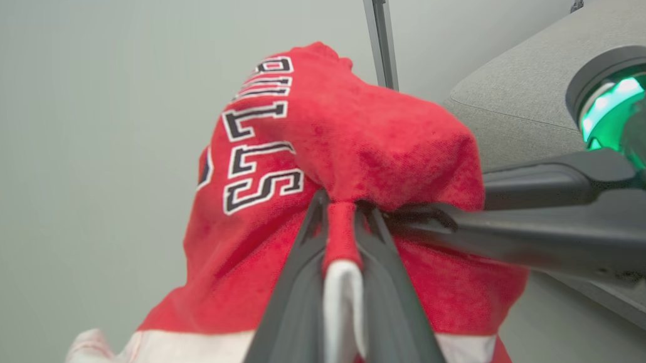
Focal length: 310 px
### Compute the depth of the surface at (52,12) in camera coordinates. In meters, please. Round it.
0.39 meters

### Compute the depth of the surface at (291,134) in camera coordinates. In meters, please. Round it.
0.10 meters

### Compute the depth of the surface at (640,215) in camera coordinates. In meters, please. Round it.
0.07 meters

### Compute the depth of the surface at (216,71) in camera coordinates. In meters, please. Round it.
0.52 meters

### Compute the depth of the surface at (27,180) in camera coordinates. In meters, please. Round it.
0.44 meters

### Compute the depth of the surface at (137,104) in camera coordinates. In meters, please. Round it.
0.48 meters

